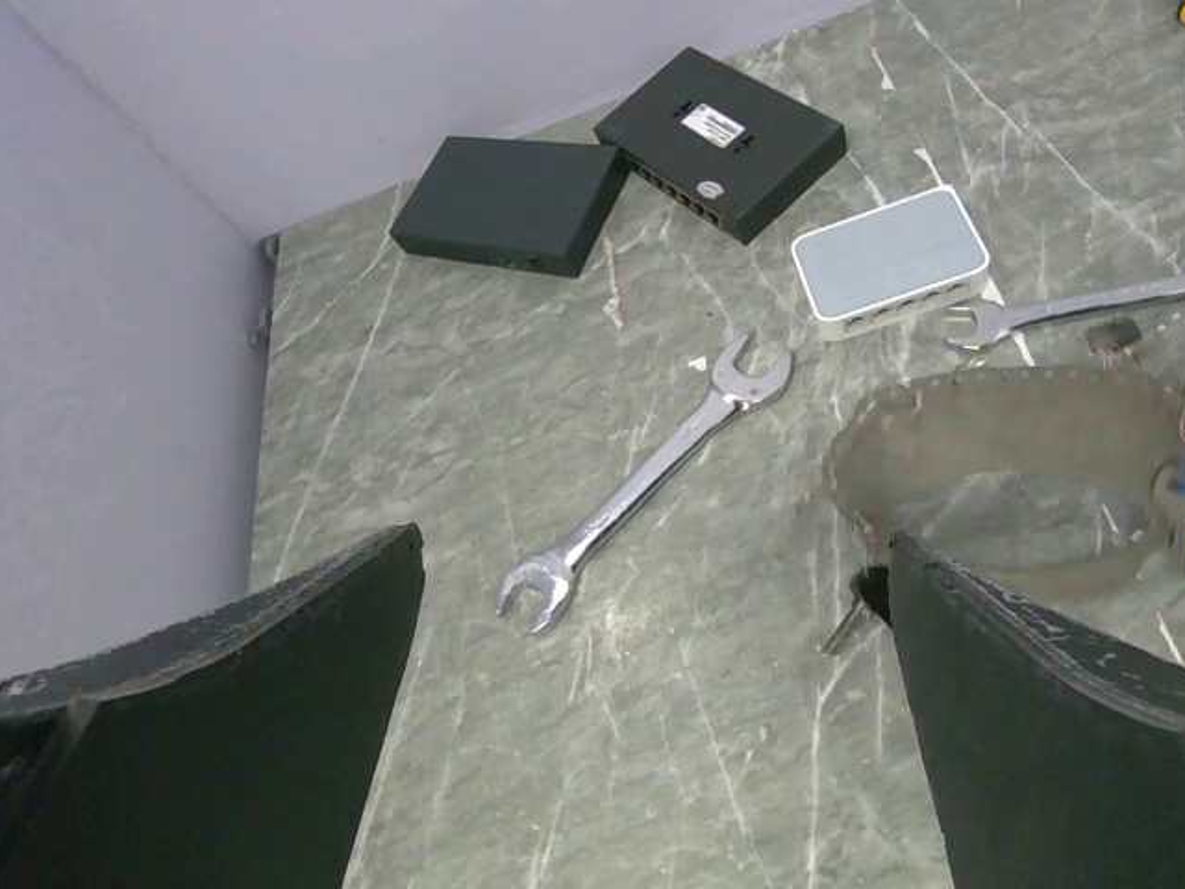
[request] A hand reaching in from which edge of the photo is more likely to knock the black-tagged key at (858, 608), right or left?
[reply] Right.
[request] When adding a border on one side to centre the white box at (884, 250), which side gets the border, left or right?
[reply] Right.
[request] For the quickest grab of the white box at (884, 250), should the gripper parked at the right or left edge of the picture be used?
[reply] Right.
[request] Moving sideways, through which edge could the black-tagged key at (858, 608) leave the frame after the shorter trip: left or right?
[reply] Right.
